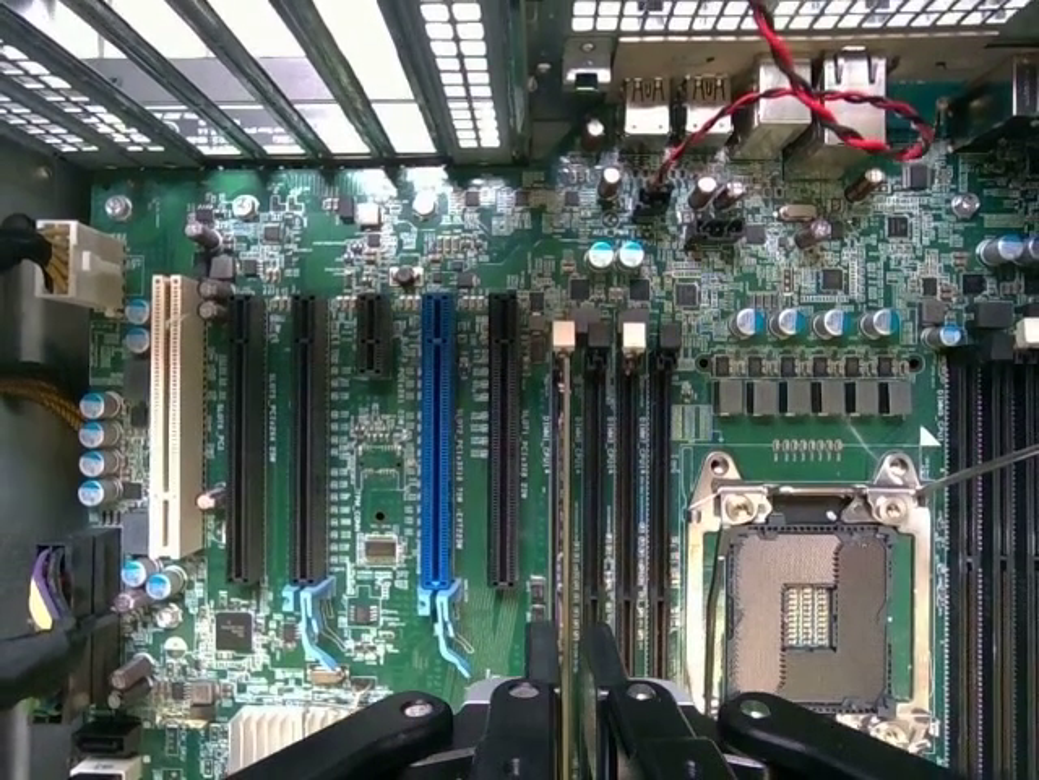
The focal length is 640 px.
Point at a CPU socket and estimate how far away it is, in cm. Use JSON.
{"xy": [806, 602], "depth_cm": 19.9}
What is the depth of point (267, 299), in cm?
20.6
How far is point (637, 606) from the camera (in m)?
0.20
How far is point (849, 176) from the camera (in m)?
0.20
